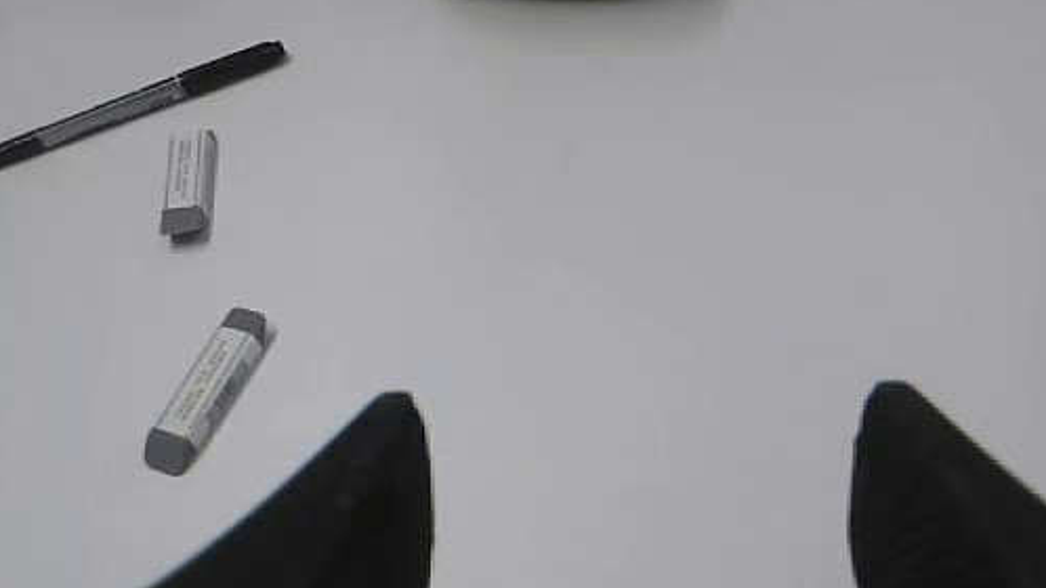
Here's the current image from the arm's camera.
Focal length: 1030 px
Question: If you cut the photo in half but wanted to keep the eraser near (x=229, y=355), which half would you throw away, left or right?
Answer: right

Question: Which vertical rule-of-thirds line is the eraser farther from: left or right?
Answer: right

